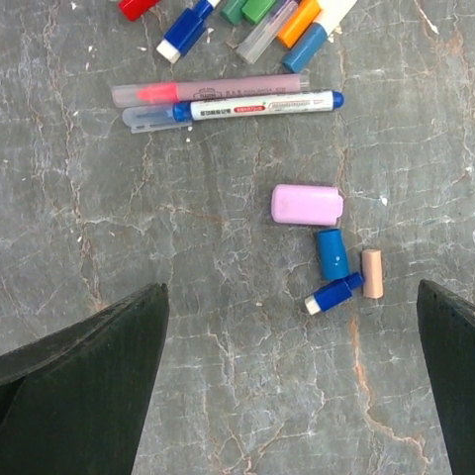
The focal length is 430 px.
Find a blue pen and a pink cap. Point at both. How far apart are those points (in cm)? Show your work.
Blue pen: at (148, 118), depth ~ 26.3 cm
Pink cap: at (306, 205), depth ~ 25.9 cm
Offset in the image plane ~ 11.1 cm
Depth offset = 26.3 - 25.9 = 0.4 cm
Straight-line distance = sqrt(offset in the image plane**2 + depth offset**2) = sqrt(11.1**2 + 0.4**2) = 11.1 cm
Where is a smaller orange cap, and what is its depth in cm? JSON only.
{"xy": [294, 29], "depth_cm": 25.4}
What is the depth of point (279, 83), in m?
0.255
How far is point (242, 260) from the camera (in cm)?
28.2
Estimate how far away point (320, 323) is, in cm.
28.8
